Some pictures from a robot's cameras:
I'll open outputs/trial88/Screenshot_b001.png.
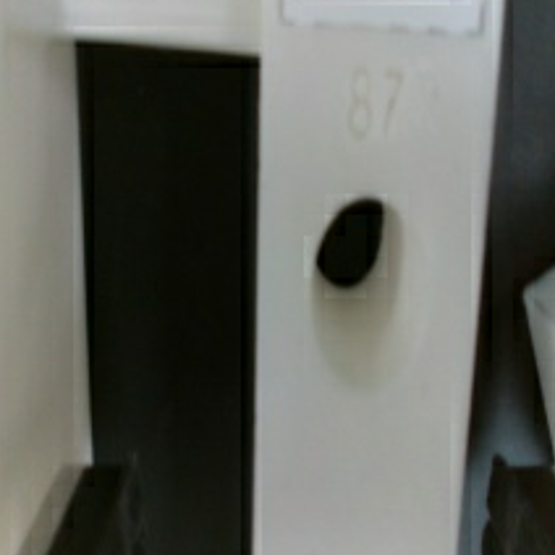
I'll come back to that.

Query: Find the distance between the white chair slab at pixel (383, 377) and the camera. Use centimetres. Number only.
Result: 5.9
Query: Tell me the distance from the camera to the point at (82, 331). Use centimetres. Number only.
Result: 9.0
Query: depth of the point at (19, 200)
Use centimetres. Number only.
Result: 6.8
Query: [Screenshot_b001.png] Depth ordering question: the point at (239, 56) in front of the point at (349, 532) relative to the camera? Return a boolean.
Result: false
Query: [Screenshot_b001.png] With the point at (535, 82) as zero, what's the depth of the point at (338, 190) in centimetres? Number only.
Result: -2.4
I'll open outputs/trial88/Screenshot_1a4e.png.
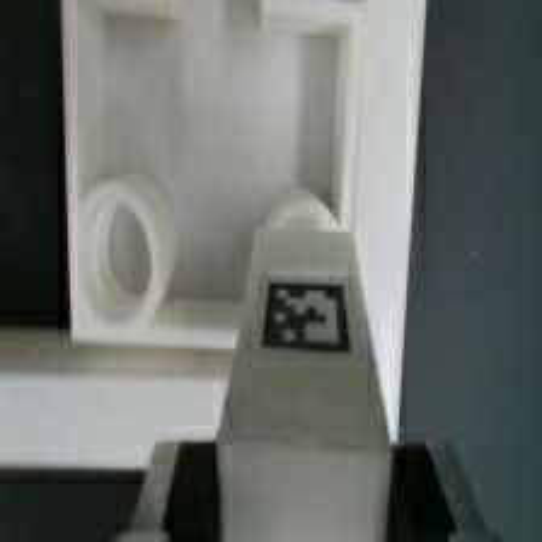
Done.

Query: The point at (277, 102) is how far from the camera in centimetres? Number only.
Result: 15.8
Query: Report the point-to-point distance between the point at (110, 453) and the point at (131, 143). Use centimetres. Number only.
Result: 7.0
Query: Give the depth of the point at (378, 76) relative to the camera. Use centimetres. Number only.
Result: 13.2
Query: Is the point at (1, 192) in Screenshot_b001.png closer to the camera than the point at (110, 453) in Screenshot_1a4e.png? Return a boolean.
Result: true
